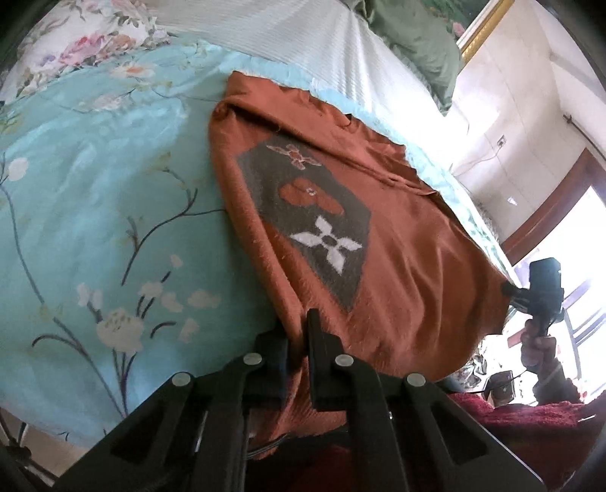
range to the rust-orange knitted sweater at (398,265) (m) = 0.23
farthest of the point at (322,384) and the point at (171,191) = point at (171,191)
further back: the point at (426,77) or the point at (305,130) = point at (426,77)
nearest pick (the point at (450,121), the point at (199,285)) = point at (199,285)
real distance the rust-orange knitted sweater at (398,265) to the point at (305,130) (m) = 0.23
